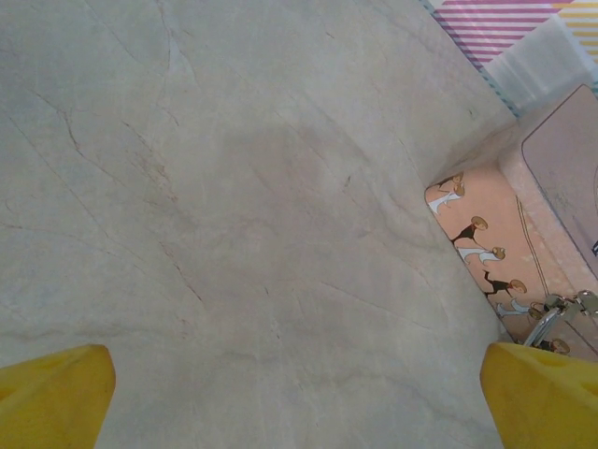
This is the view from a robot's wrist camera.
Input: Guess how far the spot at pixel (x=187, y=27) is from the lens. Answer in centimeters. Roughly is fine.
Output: 25 centimeters
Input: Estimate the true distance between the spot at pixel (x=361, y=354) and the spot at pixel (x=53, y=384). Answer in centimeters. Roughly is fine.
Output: 20 centimeters
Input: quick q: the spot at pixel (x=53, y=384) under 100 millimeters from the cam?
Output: yes
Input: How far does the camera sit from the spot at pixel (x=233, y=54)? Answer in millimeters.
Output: 260 millimeters
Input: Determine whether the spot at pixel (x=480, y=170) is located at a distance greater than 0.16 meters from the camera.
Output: yes
